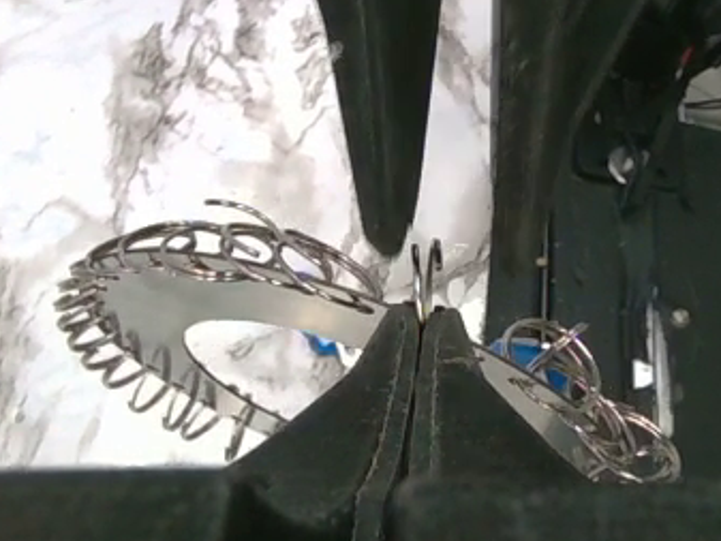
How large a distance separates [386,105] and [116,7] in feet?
1.355

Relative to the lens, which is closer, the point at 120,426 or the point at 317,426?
the point at 317,426

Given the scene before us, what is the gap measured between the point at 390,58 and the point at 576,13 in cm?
3.0

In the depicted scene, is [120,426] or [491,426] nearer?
[491,426]

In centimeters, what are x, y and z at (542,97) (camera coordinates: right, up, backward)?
(2.7, 2.6, -12.3)

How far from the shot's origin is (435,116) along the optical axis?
1.640 feet

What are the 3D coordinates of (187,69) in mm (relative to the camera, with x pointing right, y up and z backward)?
(-98, 115, -487)

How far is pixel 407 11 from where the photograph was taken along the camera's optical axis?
0.135 m

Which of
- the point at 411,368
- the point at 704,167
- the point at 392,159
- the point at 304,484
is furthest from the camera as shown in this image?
the point at 704,167

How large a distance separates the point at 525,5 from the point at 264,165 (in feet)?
1.189

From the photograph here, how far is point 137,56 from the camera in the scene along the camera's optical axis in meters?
0.486

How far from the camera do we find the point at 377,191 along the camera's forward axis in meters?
0.138

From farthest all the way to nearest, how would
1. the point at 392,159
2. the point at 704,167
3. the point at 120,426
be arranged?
1. the point at 704,167
2. the point at 120,426
3. the point at 392,159

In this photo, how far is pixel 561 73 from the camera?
0.128m

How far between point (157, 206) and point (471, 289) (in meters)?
0.173

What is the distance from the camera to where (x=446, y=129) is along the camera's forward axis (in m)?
0.497

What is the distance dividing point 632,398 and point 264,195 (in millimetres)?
228

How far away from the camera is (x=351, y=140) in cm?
13.6

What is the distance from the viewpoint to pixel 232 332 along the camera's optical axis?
432 mm

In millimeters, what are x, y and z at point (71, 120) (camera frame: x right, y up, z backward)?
(-153, 81, -464)

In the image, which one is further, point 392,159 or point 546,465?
point 392,159

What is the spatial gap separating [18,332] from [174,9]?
0.682 ft

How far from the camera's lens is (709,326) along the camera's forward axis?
1.529ft
